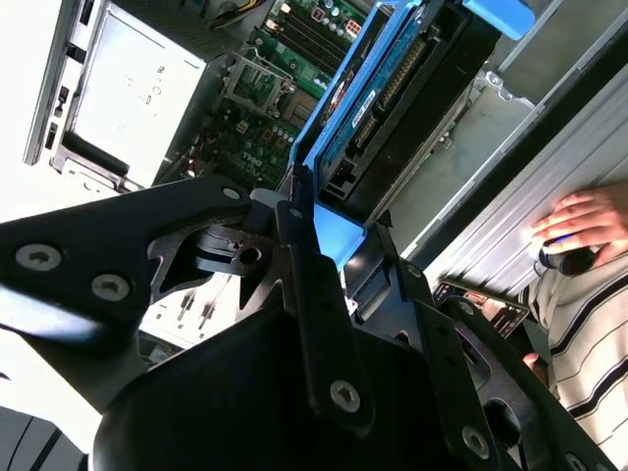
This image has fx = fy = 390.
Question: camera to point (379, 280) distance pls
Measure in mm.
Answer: Approx. 125 mm

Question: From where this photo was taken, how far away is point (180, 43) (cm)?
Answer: Approx. 29.6 cm

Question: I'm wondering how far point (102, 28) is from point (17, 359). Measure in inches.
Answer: Approx. 12.0 in

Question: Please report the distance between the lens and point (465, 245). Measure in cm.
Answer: Approx. 56.1 cm

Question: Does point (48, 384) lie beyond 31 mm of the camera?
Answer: Yes

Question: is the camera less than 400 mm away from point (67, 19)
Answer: Yes

